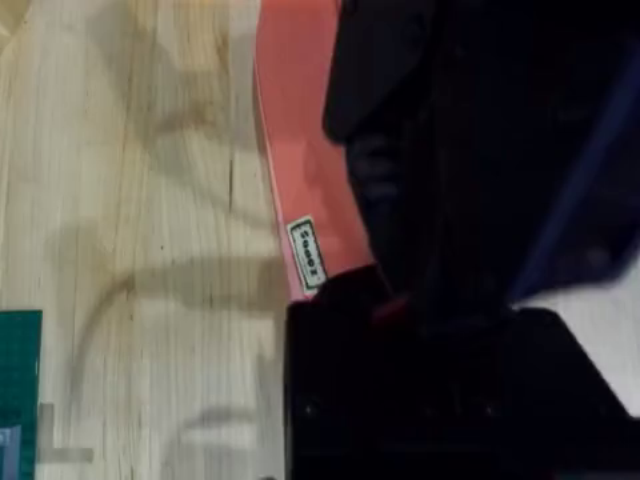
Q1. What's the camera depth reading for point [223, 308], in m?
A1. 0.274

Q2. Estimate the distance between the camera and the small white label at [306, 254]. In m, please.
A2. 0.198

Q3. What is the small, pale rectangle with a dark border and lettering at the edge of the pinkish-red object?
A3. A label or tag

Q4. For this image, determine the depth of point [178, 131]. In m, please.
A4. 0.290

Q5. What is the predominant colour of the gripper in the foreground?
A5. The gripper is predominantly black.

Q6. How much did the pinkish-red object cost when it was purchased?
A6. The price of the pinkish-red object cannot be determined from the photo.

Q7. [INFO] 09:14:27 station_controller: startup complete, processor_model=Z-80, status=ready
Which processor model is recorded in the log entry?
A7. Z-80

